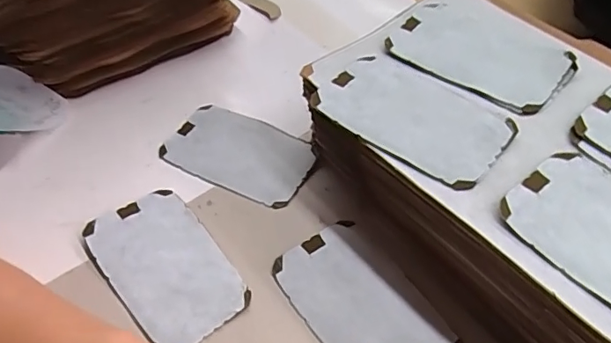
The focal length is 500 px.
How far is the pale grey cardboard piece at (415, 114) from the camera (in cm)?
32.6
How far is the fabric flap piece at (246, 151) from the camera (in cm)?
40.5
